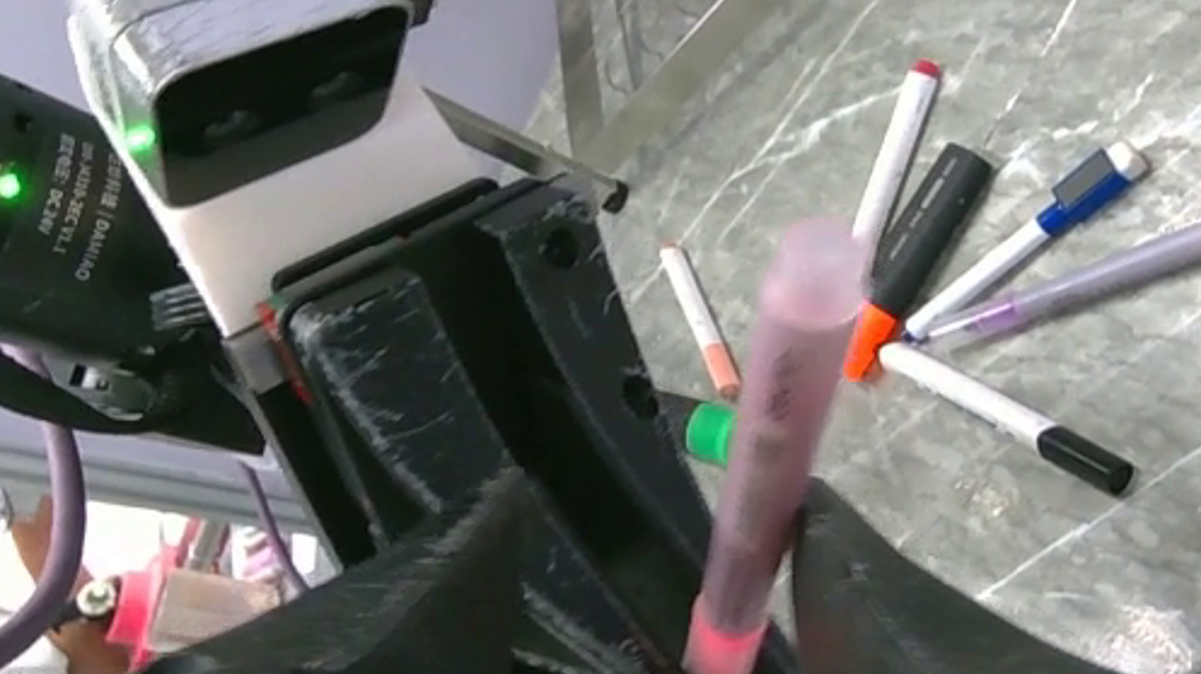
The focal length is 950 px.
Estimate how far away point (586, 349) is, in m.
0.183
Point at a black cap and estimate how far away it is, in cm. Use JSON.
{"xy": [1086, 460], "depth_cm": 30.9}
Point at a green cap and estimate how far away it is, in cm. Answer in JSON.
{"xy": [709, 431], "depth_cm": 46.8}
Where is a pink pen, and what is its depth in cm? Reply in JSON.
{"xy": [810, 291], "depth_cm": 10.5}
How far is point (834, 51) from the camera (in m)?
0.492
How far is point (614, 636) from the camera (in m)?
0.170
